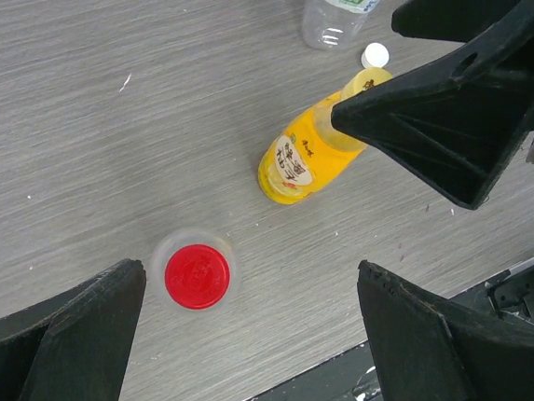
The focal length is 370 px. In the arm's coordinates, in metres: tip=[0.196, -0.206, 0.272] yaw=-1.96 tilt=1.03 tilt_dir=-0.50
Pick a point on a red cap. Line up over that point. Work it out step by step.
Red cap: pixel (197, 270)
Going straight down, the gripper lands at: (211, 275)
Error right in the image ≈ -0.021 m
Error up in the image ≈ 0.000 m
Image right, in the arm's axes = (cos(yaw), sin(yaw)) = (cos(-1.96), sin(-1.96)) = (-0.379, -0.925)
Image up, in the arm's axes = (-sin(yaw), cos(yaw)) = (0.925, -0.379)
Move = error right × image right + error up × image up = -0.021 × (-0.379, -0.925) + 0.000 × (0.925, -0.379) = (0.008, 0.019) m
Target = tip + move = (0.196, -0.206) + (0.008, 0.019) = (0.204, -0.187) m
Length of the move = √(0.008² + 0.019²) = 0.021 m
Already lined up (within 0.02 m)? 0.021 ≥ 0.02, so no
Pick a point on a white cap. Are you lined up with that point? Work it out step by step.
White cap: pixel (375, 56)
Going straight down, the gripper lands at: (211, 275)
Error right in the image ≈ 0.195 m
Error up in the image ≈ 0.266 m
Image right, in the arm's axes = (cos(yaw), sin(yaw)) = (cos(-1.96), sin(-1.96)) = (-0.379, -0.925)
Image up, in the arm's axes = (-sin(yaw), cos(yaw)) = (0.925, -0.379)
Move = error right × image right + error up × image up = 0.195 × (-0.379, -0.925) + 0.266 × (0.925, -0.379) = (0.172, -0.281) m
Target = tip + move = (0.196, -0.206) + (0.172, -0.281) = (0.368, -0.487) m
Length of the move = √(0.172² + (-0.281)²) = 0.329 m
Lined up (within 0.02 m)? 0.329 ≥ 0.02, so no
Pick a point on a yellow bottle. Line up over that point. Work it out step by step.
Yellow bottle: pixel (310, 153)
Going straight down, the gripper lands at: (211, 275)
Error right in the image ≈ 0.063 m
Error up in the image ≈ 0.089 m
Image right, in the arm's axes = (cos(yaw), sin(yaw)) = (cos(-1.96), sin(-1.96)) = (-0.379, -0.925)
Image up, in the arm's axes = (-sin(yaw), cos(yaw)) = (0.925, -0.379)
Move = error right × image right + error up × image up = 0.063 × (-0.379, -0.925) + 0.089 × (0.925, -0.379) = (0.058, -0.092) m
Target = tip + move = (0.196, -0.206) + (0.058, -0.092) = (0.254, -0.298) m
Length of the move = √(0.058² + (-0.092)²) = 0.109 m
Already lined up (within 0.02 m)? 0.109 ≥ 0.02, so no
